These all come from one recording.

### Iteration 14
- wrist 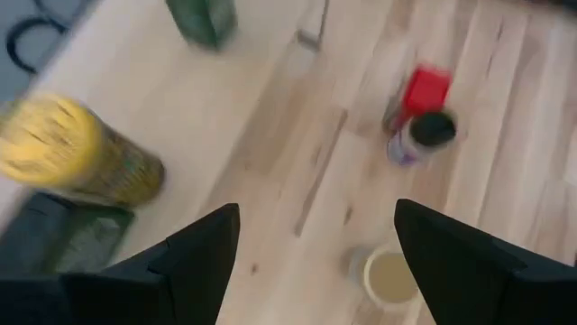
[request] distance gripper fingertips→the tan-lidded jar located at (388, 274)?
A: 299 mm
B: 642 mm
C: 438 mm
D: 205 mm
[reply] D

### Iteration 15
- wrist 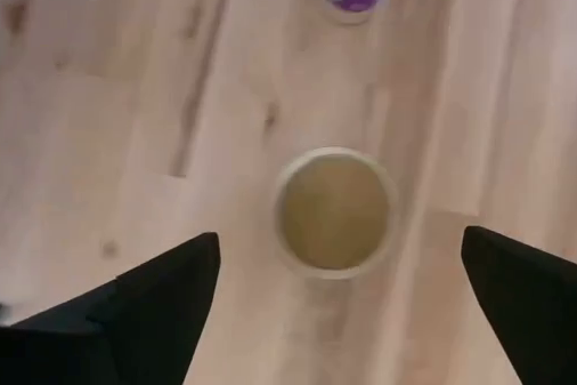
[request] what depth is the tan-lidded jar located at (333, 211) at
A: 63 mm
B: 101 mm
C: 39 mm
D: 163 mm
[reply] D

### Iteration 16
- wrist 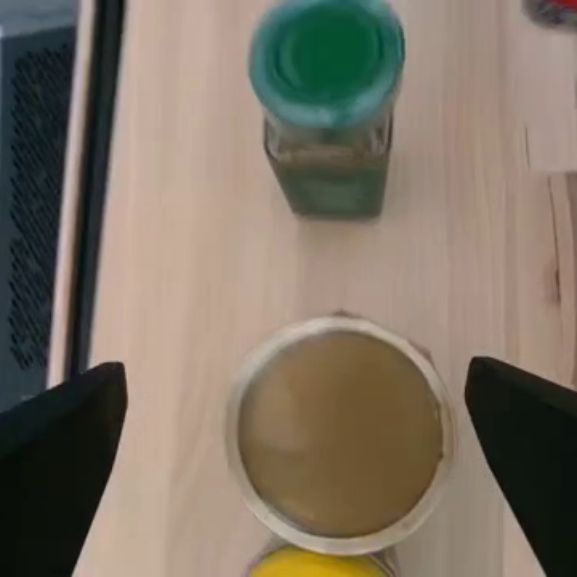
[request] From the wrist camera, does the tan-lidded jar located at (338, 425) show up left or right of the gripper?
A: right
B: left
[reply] A

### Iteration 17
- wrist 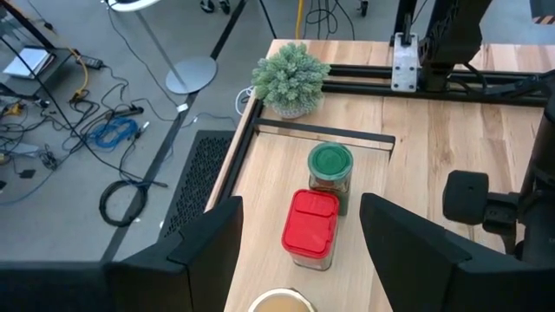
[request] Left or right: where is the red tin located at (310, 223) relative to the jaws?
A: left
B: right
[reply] B
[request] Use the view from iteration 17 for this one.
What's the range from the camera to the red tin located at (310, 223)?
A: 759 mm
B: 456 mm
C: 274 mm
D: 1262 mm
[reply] C
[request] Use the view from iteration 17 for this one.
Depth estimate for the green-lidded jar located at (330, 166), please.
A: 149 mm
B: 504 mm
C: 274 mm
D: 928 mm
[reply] C
